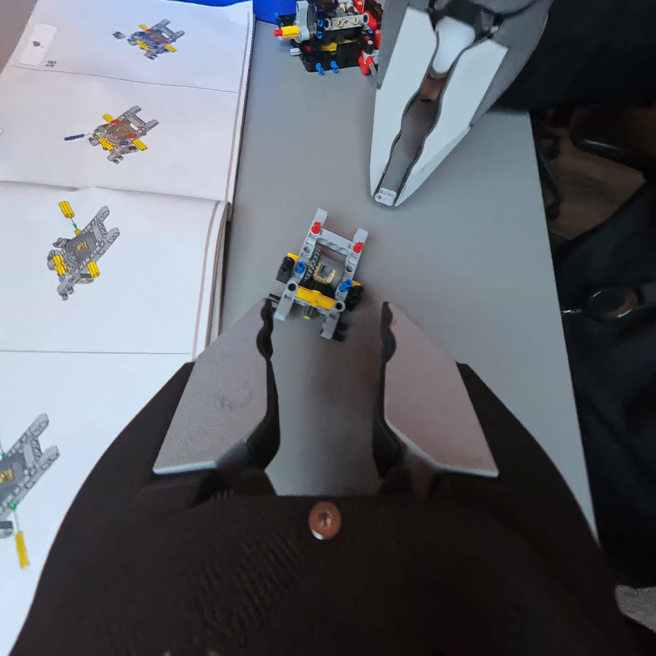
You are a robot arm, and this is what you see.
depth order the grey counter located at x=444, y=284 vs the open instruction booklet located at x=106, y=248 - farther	The grey counter.
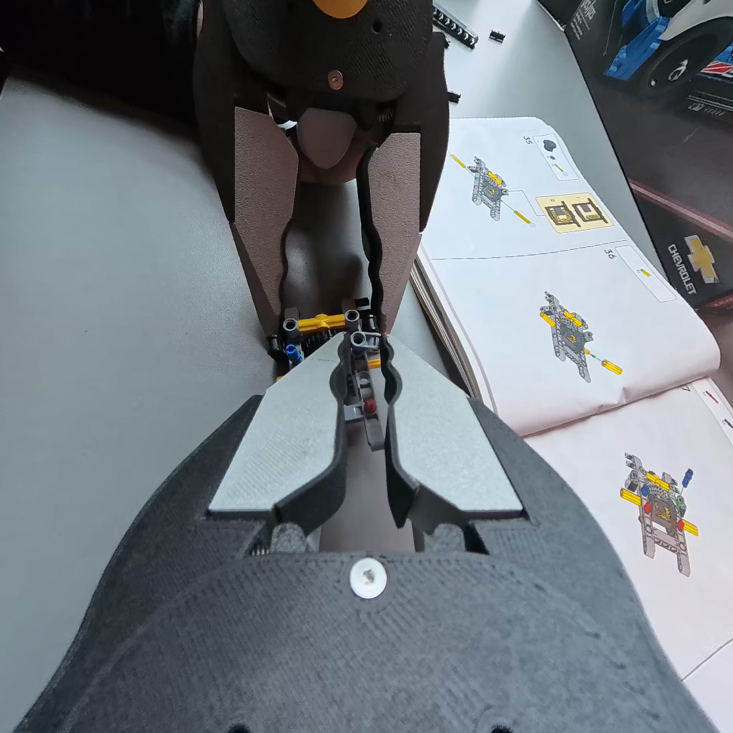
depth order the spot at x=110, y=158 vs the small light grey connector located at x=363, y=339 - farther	The spot at x=110, y=158.
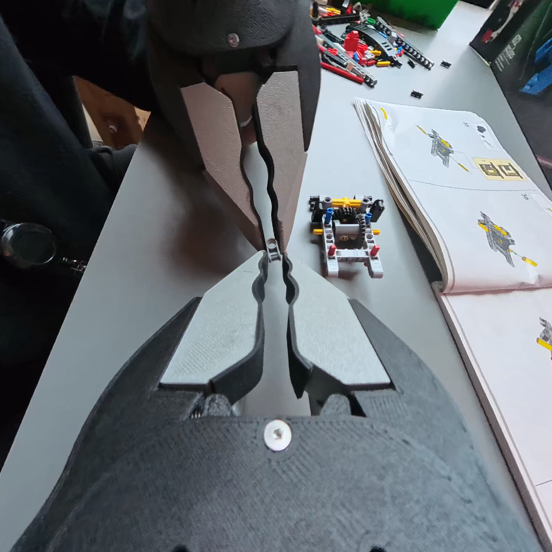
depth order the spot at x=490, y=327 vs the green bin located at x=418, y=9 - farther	The green bin located at x=418, y=9.
